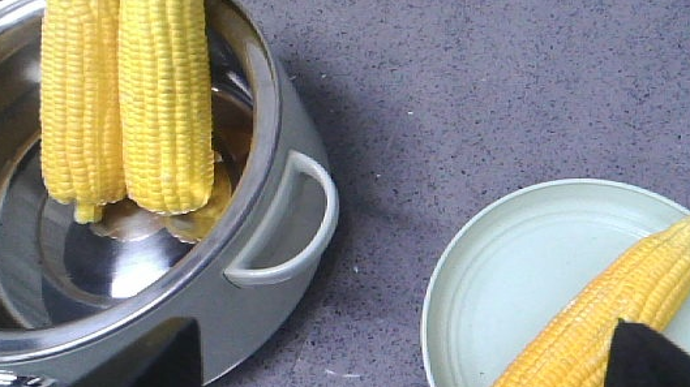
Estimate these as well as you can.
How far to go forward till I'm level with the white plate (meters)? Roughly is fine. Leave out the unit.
0.27
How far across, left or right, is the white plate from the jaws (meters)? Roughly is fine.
0.08 to the right
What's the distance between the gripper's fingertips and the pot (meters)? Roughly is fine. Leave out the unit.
0.35
